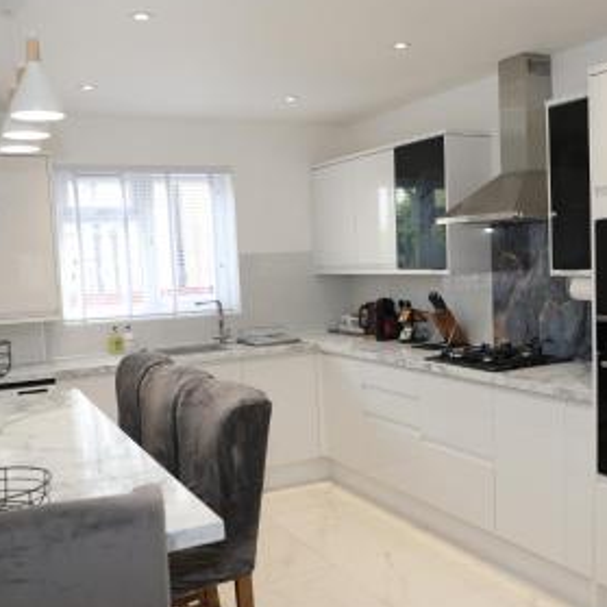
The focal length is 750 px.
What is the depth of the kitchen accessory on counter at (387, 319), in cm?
473.0
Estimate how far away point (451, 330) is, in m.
4.309
